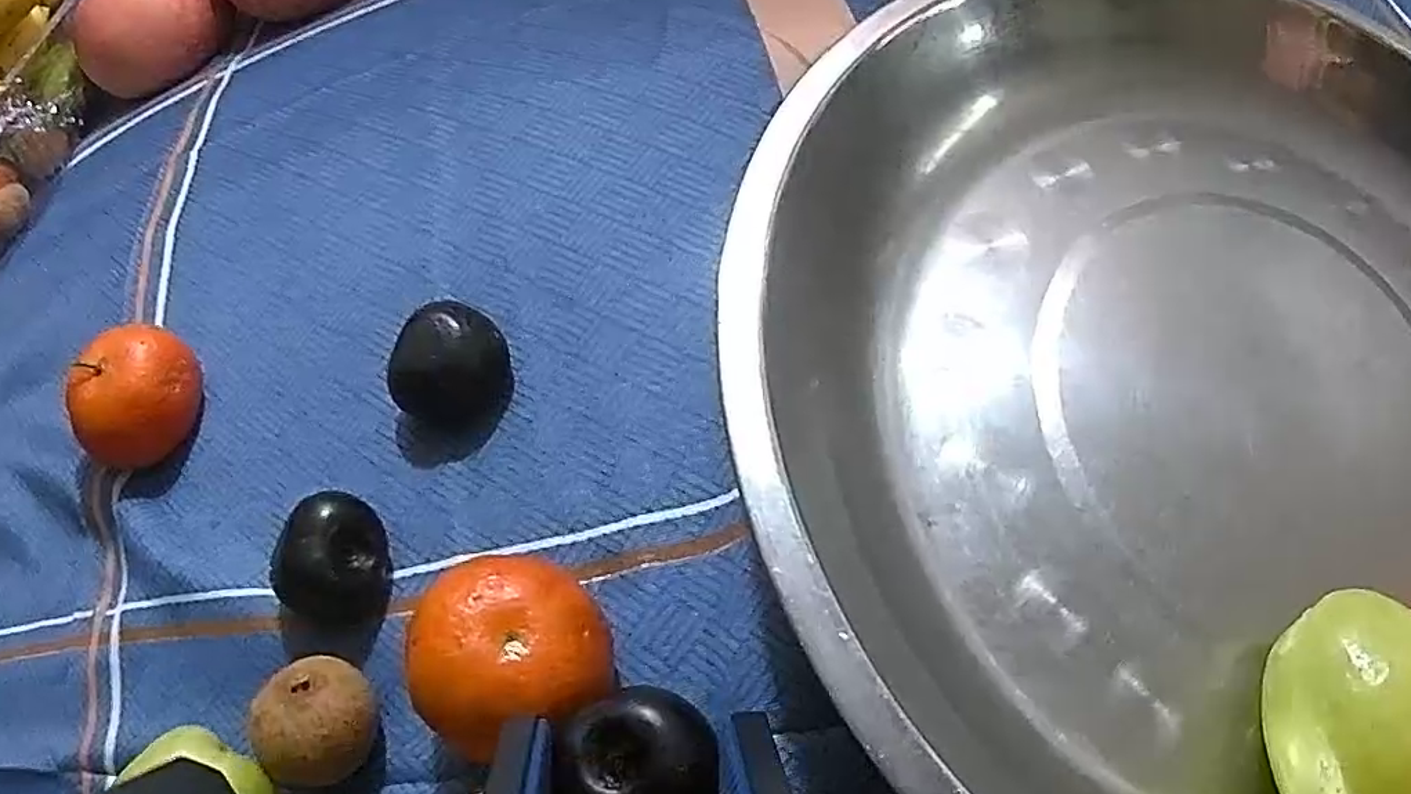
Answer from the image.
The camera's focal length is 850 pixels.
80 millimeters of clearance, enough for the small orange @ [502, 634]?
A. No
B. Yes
B
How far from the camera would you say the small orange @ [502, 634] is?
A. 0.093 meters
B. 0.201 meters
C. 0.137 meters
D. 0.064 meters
C
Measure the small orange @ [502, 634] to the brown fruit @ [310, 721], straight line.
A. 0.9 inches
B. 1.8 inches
B
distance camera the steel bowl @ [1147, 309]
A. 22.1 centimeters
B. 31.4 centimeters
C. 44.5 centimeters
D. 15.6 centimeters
D
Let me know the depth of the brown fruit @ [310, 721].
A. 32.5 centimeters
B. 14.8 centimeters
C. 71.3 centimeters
B
